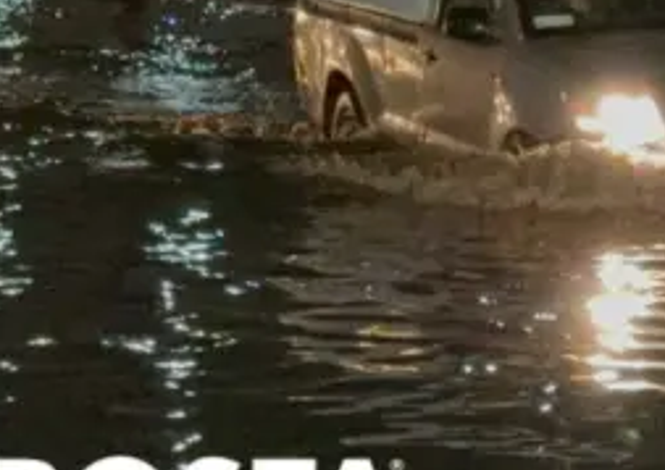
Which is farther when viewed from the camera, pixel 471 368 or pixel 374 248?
pixel 374 248

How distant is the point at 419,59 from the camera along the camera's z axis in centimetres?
1595

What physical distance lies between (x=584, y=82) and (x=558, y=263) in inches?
54.1

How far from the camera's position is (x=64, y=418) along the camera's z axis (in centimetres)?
954

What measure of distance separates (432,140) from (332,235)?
5.67 feet

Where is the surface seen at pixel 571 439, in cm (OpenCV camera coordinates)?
(78, 67, 934)

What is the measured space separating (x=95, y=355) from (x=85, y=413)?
1.20m

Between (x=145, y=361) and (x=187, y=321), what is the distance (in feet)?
3.16

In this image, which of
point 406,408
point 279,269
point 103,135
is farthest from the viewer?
point 103,135

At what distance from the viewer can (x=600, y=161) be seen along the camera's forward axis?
1437 cm

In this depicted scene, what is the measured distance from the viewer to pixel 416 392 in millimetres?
10102

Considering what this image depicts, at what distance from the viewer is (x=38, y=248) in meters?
13.9

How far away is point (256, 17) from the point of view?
3482 centimetres

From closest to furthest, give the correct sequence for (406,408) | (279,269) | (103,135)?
(406,408) < (279,269) < (103,135)

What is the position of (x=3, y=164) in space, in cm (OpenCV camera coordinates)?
(-209, -45, 1790)

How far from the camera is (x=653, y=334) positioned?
1139cm

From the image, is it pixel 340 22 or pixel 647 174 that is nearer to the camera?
pixel 647 174

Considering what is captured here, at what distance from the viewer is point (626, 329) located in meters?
11.5

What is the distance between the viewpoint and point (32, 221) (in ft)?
49.0

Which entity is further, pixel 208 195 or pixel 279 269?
pixel 208 195

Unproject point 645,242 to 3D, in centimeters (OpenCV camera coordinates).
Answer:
(152, 4, 1382)

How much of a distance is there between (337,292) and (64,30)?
2080 centimetres

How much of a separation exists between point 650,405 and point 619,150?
4.45 meters
